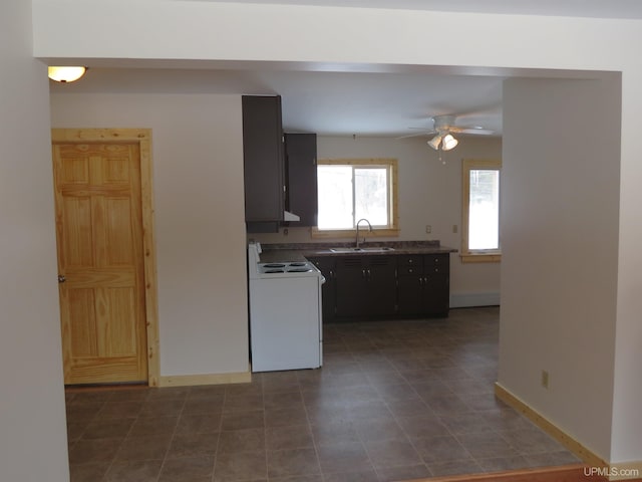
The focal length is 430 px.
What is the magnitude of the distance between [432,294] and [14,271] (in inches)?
191

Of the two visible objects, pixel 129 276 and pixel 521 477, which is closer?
pixel 521 477

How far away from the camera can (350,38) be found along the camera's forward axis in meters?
1.89

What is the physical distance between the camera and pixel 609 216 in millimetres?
2254

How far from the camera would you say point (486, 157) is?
6219 mm

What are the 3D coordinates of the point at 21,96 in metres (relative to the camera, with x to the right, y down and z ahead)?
(-1.11, -0.53, 1.60)

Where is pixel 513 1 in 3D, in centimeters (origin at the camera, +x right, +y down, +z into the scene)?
(82, -102, 184)

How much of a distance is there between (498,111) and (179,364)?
3875 mm

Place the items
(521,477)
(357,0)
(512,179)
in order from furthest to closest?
(512,179), (521,477), (357,0)

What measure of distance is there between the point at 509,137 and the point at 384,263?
2.61m

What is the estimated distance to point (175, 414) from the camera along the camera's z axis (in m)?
3.15

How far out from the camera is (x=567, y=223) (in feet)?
8.43

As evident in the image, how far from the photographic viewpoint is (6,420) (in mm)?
1485

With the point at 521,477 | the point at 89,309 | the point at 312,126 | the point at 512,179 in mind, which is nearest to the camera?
the point at 521,477

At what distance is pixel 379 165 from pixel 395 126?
0.95 metres

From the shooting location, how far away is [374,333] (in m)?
5.08

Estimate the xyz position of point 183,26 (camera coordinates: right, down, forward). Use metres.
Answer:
(-0.58, -0.89, 1.80)

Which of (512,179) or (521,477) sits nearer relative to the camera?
(521,477)

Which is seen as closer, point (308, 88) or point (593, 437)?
point (593, 437)

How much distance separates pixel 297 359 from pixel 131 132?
2414 millimetres

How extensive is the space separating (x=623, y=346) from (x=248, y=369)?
8.93 ft

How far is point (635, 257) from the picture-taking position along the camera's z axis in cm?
222

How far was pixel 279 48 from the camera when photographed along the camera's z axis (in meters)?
1.86
